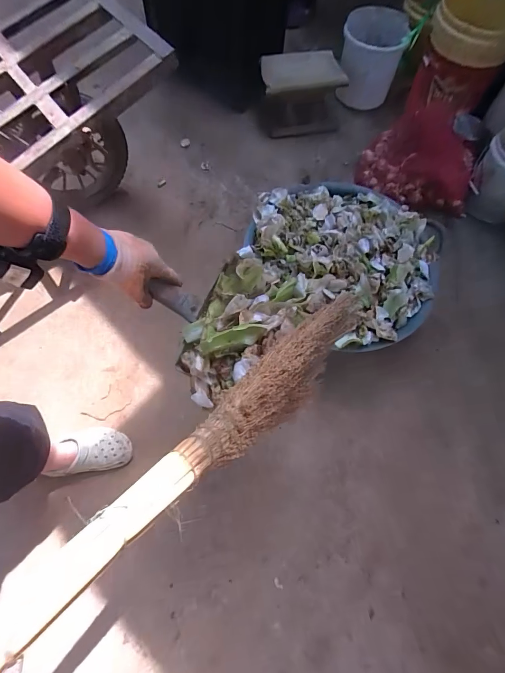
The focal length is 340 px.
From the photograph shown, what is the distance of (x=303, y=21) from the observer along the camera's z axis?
1611mm

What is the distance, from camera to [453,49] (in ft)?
3.968

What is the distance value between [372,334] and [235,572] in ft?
2.159

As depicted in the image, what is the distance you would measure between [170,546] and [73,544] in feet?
2.064

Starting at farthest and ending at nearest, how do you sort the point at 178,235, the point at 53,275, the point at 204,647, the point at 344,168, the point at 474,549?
the point at 344,168, the point at 178,235, the point at 53,275, the point at 474,549, the point at 204,647

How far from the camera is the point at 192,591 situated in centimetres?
79.0

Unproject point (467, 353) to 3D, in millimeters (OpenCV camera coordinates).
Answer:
(625, 49, 986)

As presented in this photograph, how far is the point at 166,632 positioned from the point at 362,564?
1.566ft

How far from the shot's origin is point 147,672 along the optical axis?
73.8 cm

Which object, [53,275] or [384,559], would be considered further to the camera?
[53,275]

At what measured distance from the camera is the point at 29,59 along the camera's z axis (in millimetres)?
821

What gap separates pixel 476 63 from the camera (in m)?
1.206

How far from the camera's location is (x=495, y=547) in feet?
2.727

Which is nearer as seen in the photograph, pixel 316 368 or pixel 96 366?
pixel 316 368

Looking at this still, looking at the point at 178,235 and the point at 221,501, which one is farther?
the point at 178,235

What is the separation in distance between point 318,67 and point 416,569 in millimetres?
1657

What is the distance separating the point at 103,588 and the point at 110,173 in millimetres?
1153

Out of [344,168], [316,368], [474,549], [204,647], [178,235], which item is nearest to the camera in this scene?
[316,368]

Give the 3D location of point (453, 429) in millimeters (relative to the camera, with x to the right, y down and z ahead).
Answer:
(568, 261, 956)

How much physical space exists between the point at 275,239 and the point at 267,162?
1.997 feet

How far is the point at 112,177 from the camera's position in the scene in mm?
1120

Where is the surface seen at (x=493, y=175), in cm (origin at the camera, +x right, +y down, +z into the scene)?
(79.8, -53.2, 112.3)

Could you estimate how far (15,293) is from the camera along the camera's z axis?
3.302 ft
